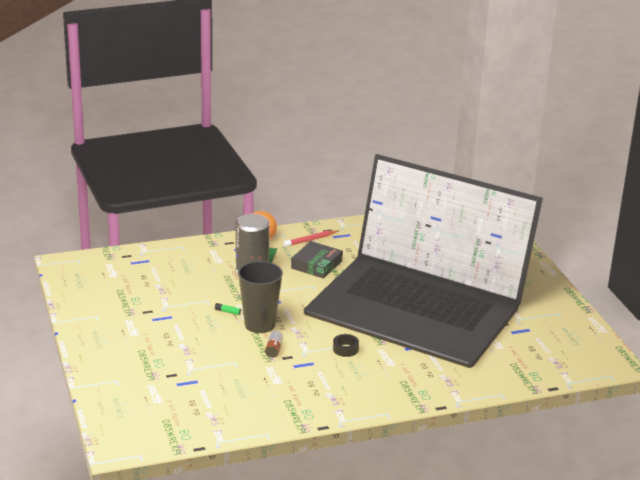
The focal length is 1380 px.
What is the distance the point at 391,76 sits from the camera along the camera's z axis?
560.1cm

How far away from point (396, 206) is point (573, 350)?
455mm

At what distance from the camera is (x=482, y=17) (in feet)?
11.940

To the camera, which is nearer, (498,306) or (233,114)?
(498,306)

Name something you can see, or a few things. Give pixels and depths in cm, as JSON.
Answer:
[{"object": "battery", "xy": [274, 344], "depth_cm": 247.1}, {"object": "box", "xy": [317, 259], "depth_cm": 273.2}]

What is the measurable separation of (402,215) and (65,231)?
1966 mm

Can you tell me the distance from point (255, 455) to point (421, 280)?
0.599 m

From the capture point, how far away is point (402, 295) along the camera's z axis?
2.652 meters

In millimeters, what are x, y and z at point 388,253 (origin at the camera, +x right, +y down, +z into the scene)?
(137, 27, 2744)

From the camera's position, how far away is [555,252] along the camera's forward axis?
440.6 cm

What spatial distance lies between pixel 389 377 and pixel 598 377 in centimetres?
37.5

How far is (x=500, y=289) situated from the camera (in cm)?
265.0

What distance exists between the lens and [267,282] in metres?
2.561

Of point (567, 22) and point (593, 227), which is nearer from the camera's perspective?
point (593, 227)

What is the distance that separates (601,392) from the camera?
2.441 meters

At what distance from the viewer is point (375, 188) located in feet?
8.962

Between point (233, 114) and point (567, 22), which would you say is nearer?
point (233, 114)

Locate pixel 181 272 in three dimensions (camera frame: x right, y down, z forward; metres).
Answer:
(-0.274, 0.064, 2.724)
